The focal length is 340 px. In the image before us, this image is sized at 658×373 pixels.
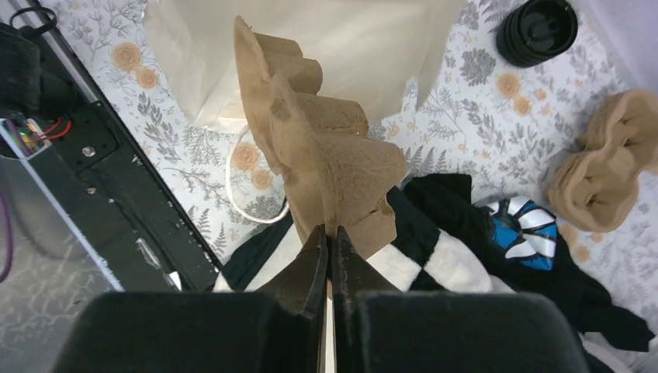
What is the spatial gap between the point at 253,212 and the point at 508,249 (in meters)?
0.363

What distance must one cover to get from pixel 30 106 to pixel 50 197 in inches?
5.89

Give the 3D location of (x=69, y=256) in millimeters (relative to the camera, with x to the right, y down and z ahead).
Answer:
(-363, 92, 459)

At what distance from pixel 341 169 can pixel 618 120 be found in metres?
0.596

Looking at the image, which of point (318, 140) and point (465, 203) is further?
point (465, 203)

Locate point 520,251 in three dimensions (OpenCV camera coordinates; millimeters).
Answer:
(261, 84, 462)

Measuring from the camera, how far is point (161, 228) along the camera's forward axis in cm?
47.5

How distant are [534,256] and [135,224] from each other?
21.99 inches

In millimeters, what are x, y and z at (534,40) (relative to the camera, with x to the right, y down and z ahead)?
(298, -220, 489)

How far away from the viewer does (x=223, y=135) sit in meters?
0.485

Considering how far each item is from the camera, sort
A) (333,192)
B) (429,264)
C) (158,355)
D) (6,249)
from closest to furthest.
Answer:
(158,355) → (333,192) → (429,264) → (6,249)

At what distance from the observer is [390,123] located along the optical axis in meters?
0.513

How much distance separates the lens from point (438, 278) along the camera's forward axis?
363mm

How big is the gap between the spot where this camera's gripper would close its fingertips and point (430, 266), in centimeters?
24.9

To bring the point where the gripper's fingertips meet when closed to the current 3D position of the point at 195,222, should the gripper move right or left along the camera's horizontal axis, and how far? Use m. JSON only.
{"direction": "left", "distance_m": 0.195}

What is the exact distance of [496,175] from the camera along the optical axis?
532mm

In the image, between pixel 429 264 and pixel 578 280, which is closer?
pixel 429 264

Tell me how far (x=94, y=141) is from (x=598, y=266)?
0.801 metres

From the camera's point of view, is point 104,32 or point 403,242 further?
point 104,32

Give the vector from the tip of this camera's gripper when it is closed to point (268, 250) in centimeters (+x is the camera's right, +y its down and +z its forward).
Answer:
(-7.2, 5.1, 23.8)

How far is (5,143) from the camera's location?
453mm

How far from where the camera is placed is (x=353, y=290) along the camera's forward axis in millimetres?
78

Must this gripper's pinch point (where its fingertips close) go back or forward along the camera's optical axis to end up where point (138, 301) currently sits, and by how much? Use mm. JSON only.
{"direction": "back", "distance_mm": 116}

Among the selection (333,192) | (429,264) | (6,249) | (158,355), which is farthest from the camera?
(6,249)

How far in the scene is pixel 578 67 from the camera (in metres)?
0.549

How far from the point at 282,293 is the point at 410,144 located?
0.468 meters

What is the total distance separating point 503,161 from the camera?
533mm
